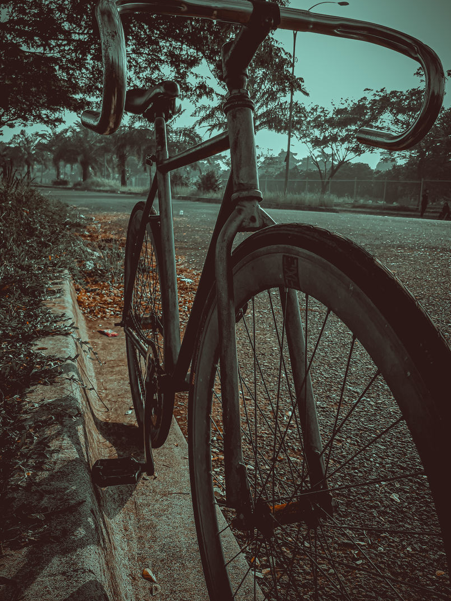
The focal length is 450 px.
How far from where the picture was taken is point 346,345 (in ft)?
11.5

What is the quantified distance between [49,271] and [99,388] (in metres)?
1.44

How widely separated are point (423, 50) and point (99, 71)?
8172mm

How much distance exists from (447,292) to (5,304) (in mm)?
4285

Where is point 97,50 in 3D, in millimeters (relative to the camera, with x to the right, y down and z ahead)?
(-2068, -4043, 7163)

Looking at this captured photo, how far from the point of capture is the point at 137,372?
243 cm

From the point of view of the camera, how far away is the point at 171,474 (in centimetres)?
210

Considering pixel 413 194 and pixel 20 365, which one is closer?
pixel 20 365

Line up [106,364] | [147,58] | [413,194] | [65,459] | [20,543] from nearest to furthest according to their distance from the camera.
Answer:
[20,543] → [65,459] → [106,364] → [147,58] → [413,194]

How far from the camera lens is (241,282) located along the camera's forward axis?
1.13 m

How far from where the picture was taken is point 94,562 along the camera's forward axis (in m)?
1.20

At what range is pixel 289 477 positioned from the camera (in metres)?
2.06

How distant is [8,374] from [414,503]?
1.75 meters

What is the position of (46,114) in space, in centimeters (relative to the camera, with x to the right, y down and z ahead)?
(-709, -738, 1767)

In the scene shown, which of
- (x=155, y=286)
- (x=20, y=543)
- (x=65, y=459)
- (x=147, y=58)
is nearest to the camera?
(x=20, y=543)

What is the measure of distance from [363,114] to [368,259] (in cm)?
4140

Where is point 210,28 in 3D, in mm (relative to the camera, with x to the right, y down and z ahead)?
(-232, -4167, 6800)

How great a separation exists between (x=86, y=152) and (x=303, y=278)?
7482 cm

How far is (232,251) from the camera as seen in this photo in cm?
128

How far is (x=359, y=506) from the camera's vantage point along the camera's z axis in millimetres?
1800

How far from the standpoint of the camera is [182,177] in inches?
1667

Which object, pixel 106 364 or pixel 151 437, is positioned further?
pixel 106 364

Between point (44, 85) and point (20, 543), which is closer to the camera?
point (20, 543)
